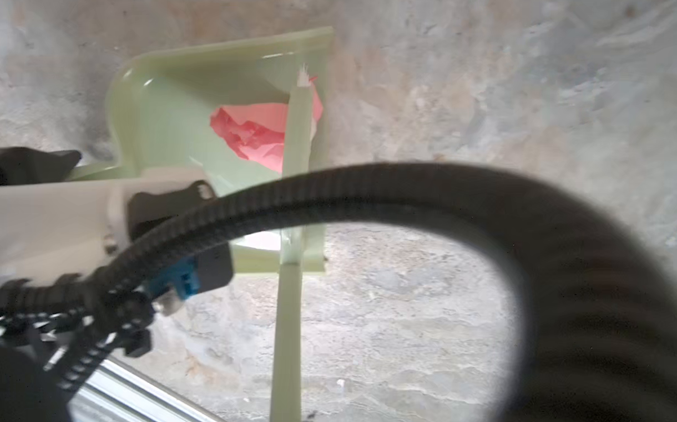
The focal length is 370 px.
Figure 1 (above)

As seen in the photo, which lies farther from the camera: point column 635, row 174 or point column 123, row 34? point column 635, row 174
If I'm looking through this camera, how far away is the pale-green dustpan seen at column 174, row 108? 7.8 inches
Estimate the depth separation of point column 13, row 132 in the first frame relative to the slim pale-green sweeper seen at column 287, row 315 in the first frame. 4.3 inches
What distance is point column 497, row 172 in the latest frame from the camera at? 2.4 inches
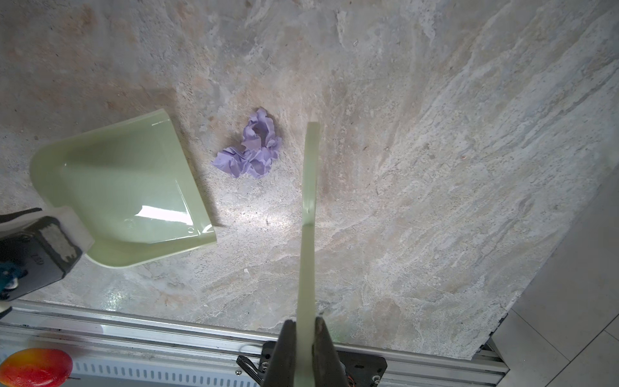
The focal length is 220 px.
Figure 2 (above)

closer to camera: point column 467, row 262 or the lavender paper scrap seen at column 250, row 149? the lavender paper scrap seen at column 250, row 149
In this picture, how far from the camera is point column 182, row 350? 13.1 inches
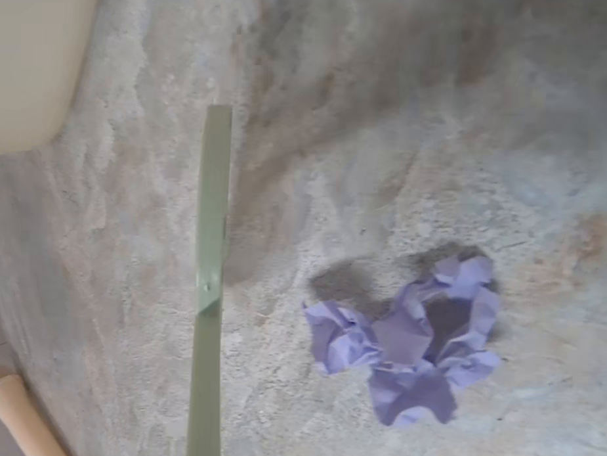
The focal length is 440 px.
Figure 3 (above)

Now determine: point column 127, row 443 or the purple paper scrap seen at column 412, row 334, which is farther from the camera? point column 127, row 443
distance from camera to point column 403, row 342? 7.3 inches
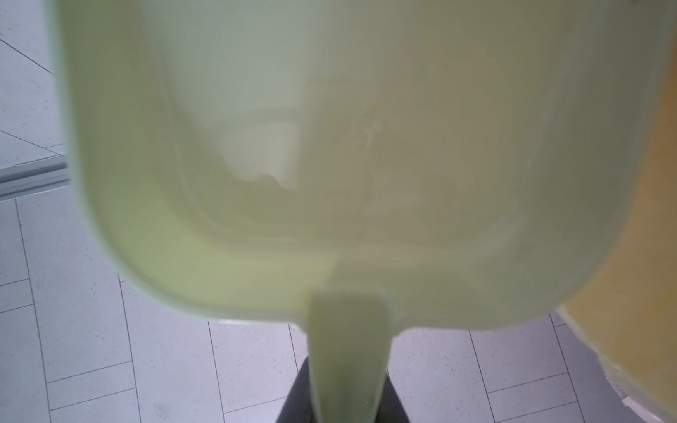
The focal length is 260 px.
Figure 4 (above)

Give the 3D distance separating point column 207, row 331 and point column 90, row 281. 7.9 inches
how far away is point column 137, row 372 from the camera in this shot 15.2 inches
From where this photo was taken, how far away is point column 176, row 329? 15.5 inches
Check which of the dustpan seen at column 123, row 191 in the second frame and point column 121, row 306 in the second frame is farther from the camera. point column 121, row 306 in the second frame
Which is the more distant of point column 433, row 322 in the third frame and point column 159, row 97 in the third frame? point column 159, row 97 in the third frame
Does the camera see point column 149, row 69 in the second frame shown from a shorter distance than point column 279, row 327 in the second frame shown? yes
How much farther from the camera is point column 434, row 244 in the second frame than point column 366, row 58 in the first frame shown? 2.9 inches
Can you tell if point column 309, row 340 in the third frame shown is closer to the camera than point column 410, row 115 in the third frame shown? no
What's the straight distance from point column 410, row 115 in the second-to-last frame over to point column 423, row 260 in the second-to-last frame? 1.9 inches
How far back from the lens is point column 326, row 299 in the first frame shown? 10.2 inches
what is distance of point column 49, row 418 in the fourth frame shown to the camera 14.9 inches
